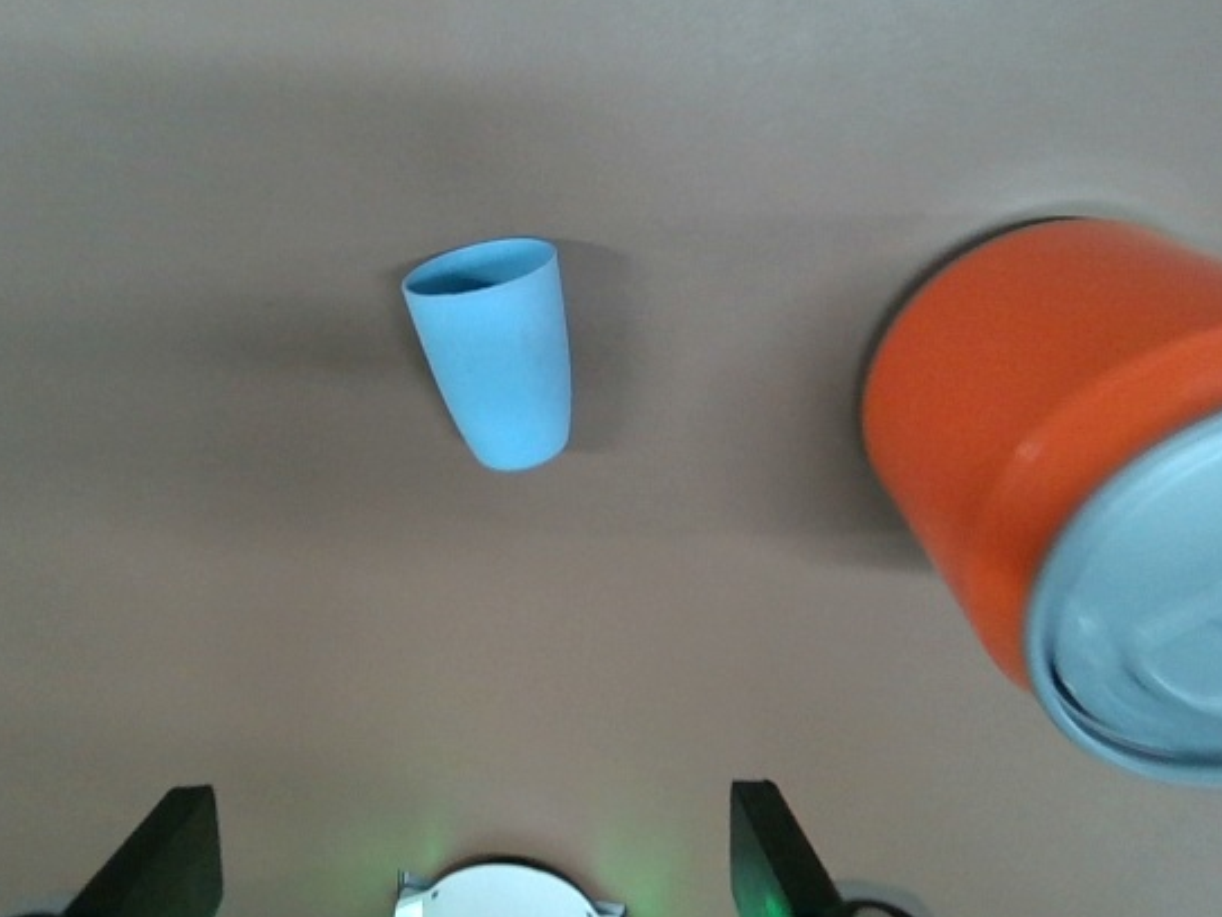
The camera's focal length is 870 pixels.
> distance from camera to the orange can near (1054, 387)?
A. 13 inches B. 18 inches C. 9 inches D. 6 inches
A. 13 inches
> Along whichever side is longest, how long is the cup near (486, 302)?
5 inches
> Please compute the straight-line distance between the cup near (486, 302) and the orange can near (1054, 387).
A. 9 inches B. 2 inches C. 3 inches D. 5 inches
A. 9 inches
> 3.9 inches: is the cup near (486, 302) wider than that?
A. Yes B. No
B. No
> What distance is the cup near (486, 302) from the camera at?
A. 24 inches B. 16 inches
B. 16 inches
